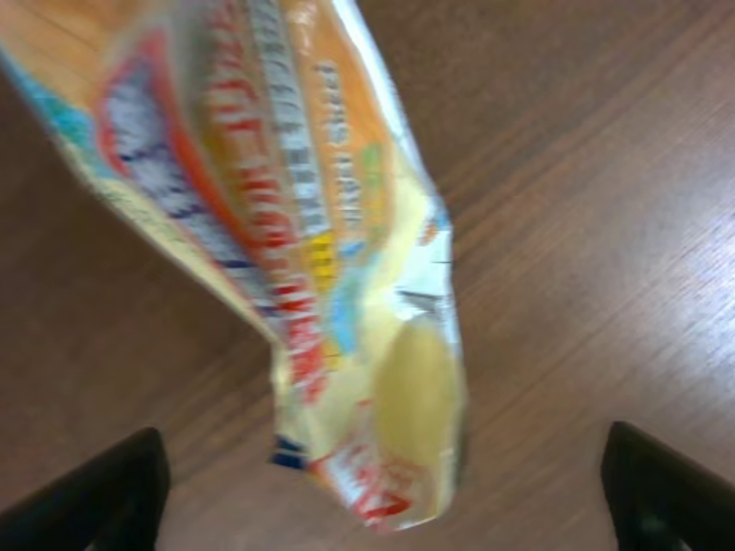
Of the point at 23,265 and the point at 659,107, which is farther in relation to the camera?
the point at 23,265

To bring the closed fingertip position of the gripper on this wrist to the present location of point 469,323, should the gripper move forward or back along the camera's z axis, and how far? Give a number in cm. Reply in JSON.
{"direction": "forward", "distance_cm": 13.8}

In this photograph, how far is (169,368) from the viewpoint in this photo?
243mm

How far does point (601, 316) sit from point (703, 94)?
0.114 metres

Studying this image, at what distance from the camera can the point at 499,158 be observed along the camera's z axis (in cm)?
23.0

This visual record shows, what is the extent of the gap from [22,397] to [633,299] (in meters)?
0.298

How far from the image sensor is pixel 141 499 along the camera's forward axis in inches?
3.40

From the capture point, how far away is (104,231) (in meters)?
0.242

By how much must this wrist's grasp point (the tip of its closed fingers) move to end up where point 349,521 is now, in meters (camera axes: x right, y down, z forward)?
(-0.011, 0.085, 0.145)

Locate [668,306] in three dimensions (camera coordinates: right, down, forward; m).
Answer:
(0.142, 0.015, 0.227)

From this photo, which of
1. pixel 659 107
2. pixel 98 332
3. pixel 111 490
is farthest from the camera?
pixel 98 332

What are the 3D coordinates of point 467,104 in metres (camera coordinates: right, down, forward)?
(0.047, -0.080, 0.230)

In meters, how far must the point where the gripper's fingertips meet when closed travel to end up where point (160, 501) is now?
0.042

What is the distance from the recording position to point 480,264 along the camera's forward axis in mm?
232

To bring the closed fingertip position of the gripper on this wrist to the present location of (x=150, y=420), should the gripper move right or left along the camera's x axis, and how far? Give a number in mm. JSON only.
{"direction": "left", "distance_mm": 108}

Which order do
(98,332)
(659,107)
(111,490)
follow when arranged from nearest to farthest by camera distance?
1. (111,490)
2. (659,107)
3. (98,332)

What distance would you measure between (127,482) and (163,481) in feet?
0.058

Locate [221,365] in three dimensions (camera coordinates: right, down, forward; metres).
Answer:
(-0.070, 0.043, 0.241)

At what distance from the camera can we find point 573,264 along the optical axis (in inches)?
9.02

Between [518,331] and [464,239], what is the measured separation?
5.0 centimetres

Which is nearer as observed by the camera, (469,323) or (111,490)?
(111,490)

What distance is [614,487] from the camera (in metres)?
0.090

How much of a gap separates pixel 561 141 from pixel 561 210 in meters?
0.032

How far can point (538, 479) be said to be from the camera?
0.768ft

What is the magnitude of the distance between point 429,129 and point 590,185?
80 millimetres

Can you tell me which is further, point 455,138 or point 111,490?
point 455,138

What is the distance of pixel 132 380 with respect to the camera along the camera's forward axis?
24.4cm
